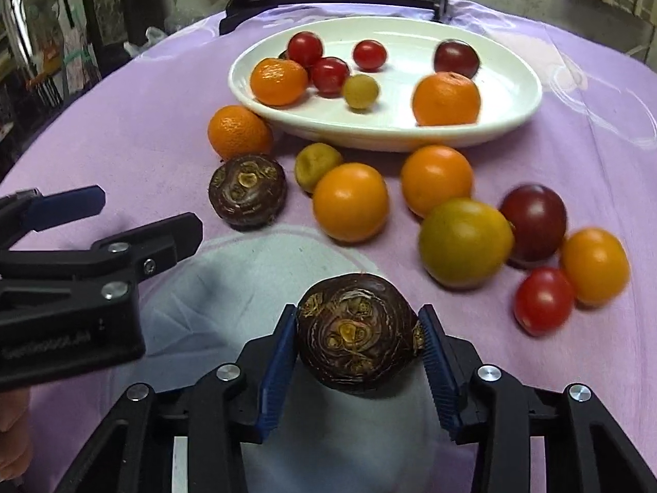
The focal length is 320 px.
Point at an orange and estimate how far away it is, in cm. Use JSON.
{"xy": [436, 173], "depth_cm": 14.2}
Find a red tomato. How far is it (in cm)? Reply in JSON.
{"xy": [545, 296], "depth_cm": 11.2}
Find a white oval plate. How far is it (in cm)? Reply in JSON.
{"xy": [508, 82], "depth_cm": 23.6}
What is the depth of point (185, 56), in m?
0.337
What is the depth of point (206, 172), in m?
0.192
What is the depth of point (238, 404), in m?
0.067
